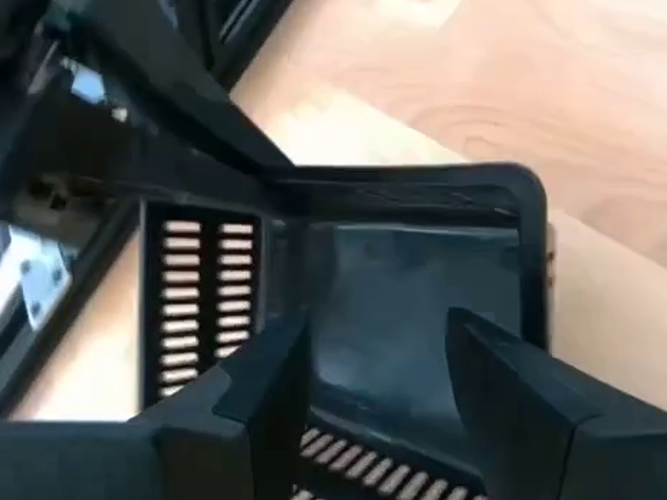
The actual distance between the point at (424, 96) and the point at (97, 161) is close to 153 mm.
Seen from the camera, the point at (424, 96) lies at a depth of 219 mm.
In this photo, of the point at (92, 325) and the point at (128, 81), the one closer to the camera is the point at (128, 81).
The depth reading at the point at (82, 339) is 338 mm.
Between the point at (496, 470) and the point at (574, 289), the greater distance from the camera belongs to the point at (574, 289).
